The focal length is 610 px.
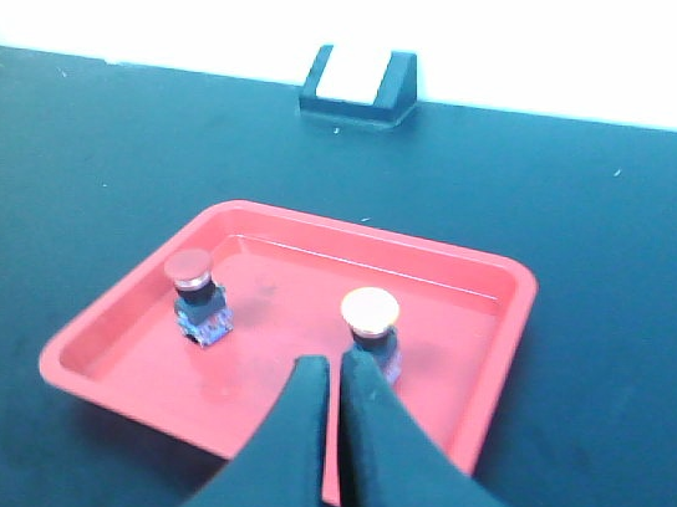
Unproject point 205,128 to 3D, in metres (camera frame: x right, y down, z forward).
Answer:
(-0.185, -0.175, 0.861)

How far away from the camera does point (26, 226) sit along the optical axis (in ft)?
2.26

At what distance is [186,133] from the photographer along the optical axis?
2.804 feet

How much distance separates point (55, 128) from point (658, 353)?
82.2 cm

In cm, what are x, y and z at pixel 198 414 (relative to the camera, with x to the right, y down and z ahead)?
(-10.3, 11.9, 45.5)

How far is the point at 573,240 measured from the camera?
596mm

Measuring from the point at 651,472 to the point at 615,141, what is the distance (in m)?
0.47

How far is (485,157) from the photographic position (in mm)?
740

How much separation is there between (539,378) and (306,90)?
1.820 ft

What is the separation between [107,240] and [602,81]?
61.2 centimetres

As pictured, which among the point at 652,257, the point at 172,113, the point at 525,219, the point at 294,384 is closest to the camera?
the point at 294,384

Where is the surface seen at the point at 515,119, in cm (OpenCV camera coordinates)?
(23.3, -17.6, 81.2)

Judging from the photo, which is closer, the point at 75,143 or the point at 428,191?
the point at 428,191

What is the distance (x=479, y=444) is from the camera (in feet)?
1.26

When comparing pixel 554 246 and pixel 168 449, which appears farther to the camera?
pixel 554 246

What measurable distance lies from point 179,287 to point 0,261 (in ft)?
0.93

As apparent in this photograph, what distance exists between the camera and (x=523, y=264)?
0.57 metres

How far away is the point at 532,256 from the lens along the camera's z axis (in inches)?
22.79

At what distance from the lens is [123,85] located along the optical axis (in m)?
1.02

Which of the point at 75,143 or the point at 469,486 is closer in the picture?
the point at 469,486

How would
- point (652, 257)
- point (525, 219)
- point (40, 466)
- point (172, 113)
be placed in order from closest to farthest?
point (40, 466)
point (652, 257)
point (525, 219)
point (172, 113)

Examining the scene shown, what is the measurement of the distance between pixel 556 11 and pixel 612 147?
0.17 metres

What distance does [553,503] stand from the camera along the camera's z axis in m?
0.38
